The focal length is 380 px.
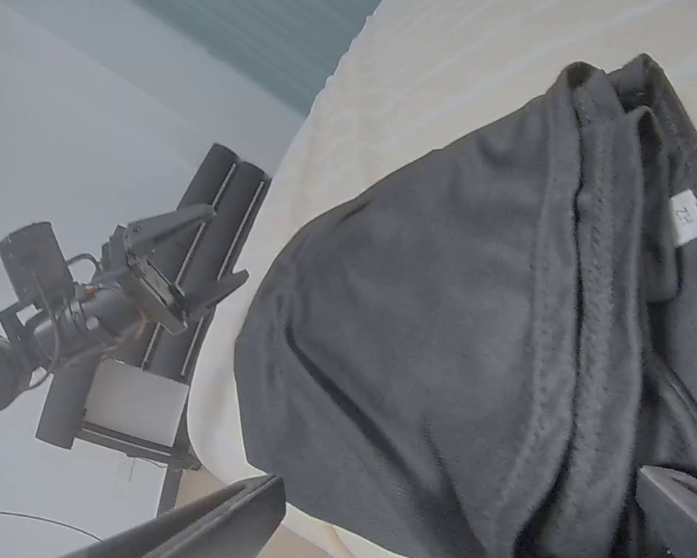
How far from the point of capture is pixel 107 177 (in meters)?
1.908

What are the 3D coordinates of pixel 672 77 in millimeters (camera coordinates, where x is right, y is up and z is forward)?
(146, 99, 125)

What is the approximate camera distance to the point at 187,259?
6.259ft

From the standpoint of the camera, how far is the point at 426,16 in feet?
1.573

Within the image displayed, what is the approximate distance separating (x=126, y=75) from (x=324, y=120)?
1.808 m

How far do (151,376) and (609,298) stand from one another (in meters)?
2.079

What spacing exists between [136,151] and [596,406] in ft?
7.758

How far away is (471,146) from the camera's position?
0.167m

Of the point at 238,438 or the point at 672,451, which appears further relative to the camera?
the point at 238,438

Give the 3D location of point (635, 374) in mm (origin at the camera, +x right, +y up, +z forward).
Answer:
(74, -25, 80)

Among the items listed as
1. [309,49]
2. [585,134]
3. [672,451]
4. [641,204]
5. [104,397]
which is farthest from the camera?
[309,49]

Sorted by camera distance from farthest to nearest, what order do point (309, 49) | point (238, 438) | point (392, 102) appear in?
1. point (309, 49)
2. point (392, 102)
3. point (238, 438)

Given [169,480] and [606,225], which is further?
[169,480]

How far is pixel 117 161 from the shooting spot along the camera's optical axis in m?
1.929

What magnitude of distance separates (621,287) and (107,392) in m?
2.092

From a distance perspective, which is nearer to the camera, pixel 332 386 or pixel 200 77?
pixel 332 386

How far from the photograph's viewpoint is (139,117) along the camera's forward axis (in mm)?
1947

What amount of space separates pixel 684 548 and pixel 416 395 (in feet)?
0.353

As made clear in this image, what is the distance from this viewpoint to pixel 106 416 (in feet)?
5.505

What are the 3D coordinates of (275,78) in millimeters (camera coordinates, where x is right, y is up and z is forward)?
(-465, 1151, 2137)

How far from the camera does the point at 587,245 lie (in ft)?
0.330

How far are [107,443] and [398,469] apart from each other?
6.507 feet

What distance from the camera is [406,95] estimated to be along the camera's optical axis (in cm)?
37.0
